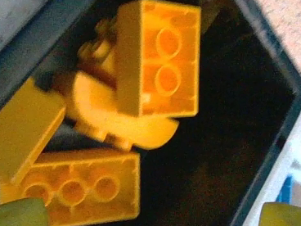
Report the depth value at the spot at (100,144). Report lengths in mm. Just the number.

179

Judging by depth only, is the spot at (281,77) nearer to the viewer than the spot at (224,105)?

yes

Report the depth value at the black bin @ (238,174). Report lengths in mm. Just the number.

153

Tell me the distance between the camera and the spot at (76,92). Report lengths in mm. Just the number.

137

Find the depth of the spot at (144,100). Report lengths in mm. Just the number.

135

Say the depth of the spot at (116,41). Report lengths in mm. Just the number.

147

